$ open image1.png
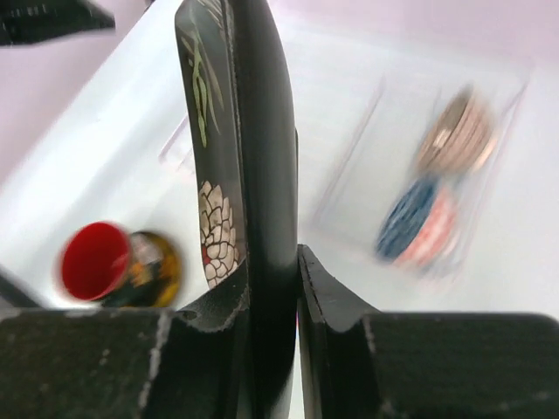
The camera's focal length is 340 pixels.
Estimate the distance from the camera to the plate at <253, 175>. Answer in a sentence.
The plate at <253, 175> has a depth from the camera of 3.4 inches.
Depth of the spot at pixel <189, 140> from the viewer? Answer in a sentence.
The camera sees the spot at pixel <189, 140> at a depth of 24.4 inches.
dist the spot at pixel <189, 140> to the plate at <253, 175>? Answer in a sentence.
The distance from the spot at pixel <189, 140> to the plate at <253, 175> is 22.4 inches.
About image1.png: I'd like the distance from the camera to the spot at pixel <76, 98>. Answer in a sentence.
From the lens, the spot at pixel <76, 98> is about 29.4 inches away.
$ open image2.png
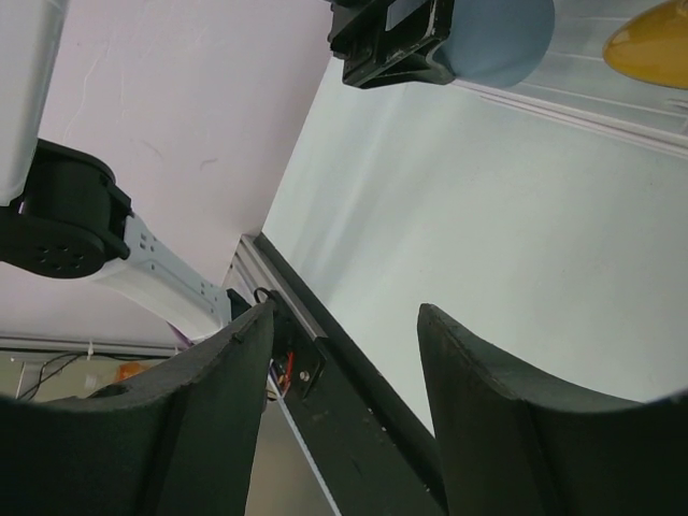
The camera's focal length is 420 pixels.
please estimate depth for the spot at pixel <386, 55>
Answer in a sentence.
The spot at pixel <386, 55> has a depth from the camera of 9.9 inches.
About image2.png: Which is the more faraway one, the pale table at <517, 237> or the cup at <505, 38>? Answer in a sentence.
Comparing the pale table at <517, 237> with the cup at <505, 38>, the object at greater depth is the pale table.
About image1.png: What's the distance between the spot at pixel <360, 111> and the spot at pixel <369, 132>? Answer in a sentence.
The actual distance between the spot at pixel <360, 111> and the spot at pixel <369, 132> is close to 1.8 inches.
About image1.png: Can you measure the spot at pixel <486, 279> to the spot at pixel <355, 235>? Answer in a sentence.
The spot at pixel <486, 279> and the spot at pixel <355, 235> are 6.8 inches apart.
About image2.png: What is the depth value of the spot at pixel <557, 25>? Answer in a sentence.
The estimated depth of the spot at pixel <557, 25> from the camera is 15.4 inches.
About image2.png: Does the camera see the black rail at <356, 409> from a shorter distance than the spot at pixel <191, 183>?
yes
